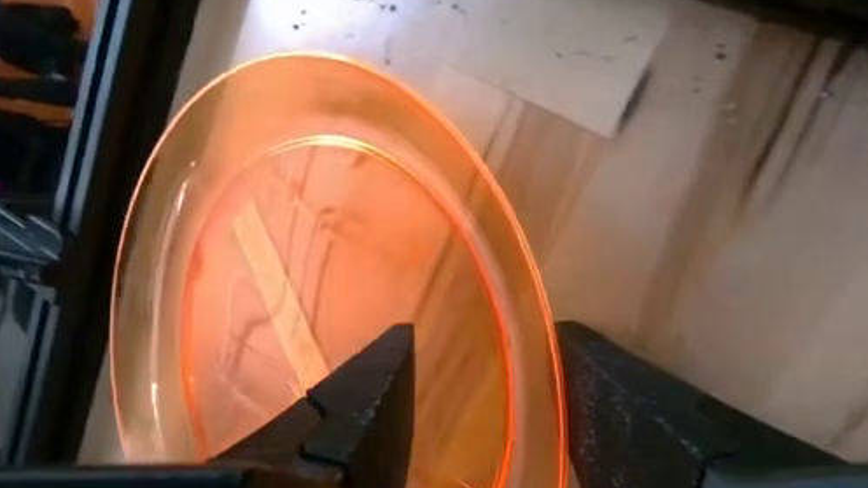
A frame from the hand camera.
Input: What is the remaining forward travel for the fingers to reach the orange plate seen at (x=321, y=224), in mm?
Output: Approx. 34 mm
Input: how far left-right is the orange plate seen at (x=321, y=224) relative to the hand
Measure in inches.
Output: Left: 1.6 in
